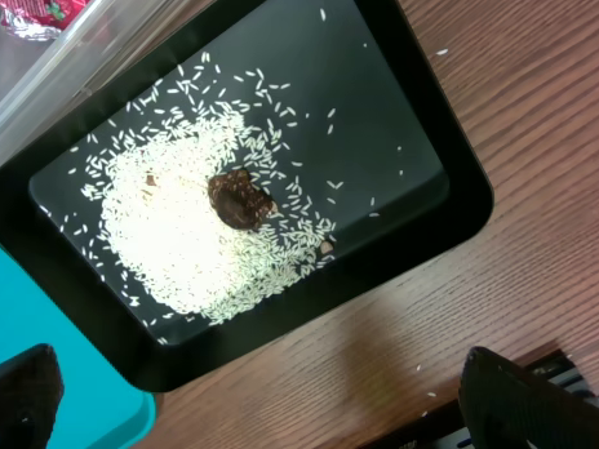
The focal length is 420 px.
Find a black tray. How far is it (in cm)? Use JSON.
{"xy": [309, 50], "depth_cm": 24.9}
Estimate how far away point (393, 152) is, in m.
0.268
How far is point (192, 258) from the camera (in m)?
0.300
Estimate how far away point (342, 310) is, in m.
0.315
